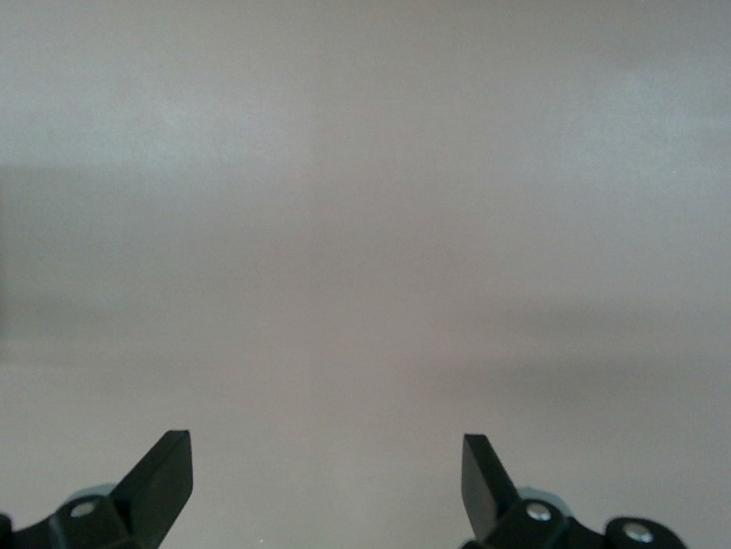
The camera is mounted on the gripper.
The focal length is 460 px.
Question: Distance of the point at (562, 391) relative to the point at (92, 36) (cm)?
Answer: 70.6cm

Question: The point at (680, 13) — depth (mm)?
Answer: 507mm

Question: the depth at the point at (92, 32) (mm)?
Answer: 526mm

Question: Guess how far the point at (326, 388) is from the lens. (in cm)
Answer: 58.6cm

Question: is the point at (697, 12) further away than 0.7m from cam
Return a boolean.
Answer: false

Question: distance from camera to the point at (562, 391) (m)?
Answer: 0.577m

